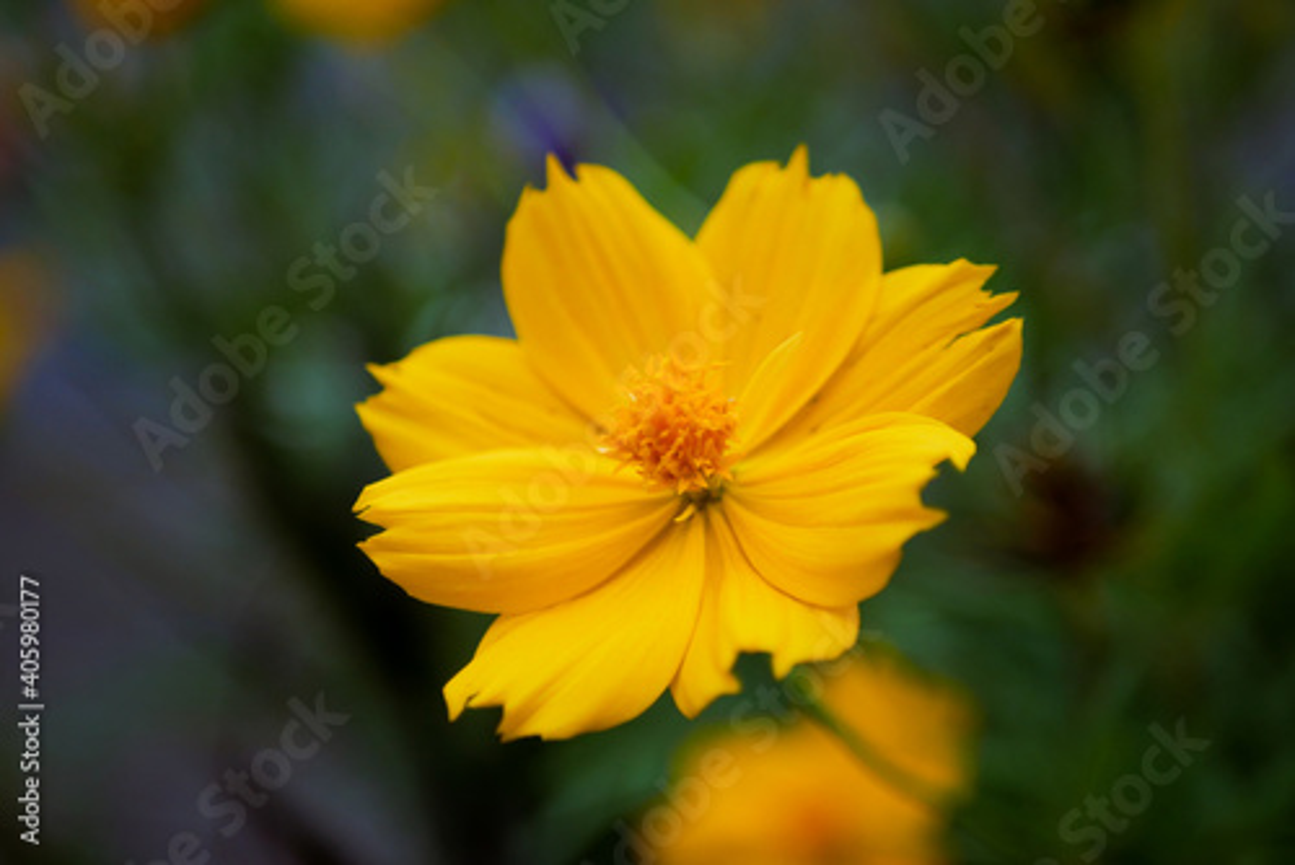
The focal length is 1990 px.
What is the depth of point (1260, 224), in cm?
21.7
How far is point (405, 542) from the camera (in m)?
0.16
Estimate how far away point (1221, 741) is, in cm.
20.1
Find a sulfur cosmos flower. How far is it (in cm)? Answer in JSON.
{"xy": [679, 444], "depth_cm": 16.9}
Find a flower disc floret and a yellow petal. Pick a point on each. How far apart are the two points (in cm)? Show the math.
Flower disc floret: pixel (674, 428), depth ≈ 16.8 cm
Yellow petal: pixel (508, 527), depth ≈ 16.2 cm
Offset in the image plane ≈ 1.6 cm
Depth offset = 16.8 − 16.2 = 0.6 cm
Distance = √(offset in the image plane² + depth offset²) = √(1.6² + 0.6²) = 1.7 cm
